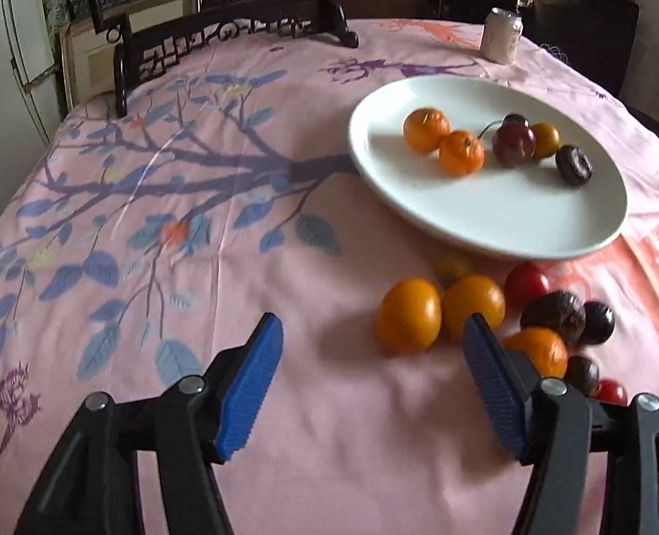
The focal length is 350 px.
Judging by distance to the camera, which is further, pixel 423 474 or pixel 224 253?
pixel 224 253

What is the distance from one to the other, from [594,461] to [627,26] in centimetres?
168.2

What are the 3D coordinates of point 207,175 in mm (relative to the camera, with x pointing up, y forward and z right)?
(77, 283, -108)

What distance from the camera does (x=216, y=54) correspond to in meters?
0.470

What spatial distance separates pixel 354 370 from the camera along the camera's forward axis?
0.181 meters

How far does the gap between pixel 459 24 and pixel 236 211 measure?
2.264 feet

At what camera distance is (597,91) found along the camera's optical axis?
1.247 ft

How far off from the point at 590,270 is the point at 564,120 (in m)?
0.182

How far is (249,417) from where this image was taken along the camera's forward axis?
87 millimetres

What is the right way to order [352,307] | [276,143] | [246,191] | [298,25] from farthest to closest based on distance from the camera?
[298,25] → [276,143] → [246,191] → [352,307]

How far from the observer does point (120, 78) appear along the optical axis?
36.4 centimetres

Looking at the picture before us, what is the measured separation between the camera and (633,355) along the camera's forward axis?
16.3cm

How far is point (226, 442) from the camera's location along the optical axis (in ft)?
0.225

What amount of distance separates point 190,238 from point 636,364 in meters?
0.327

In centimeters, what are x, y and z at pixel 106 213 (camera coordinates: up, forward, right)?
(4.1, 26.3, -20.2)

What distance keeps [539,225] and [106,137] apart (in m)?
0.480

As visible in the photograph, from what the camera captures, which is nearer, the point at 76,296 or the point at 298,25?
the point at 76,296

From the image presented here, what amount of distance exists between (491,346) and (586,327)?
126 millimetres

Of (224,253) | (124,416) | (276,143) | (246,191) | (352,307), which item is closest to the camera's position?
(124,416)

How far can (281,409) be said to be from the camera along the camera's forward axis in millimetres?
170

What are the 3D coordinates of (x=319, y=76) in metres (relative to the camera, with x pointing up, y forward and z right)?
(0.235, 0.385, -0.018)

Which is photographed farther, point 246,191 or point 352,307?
point 246,191

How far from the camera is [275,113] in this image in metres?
0.336
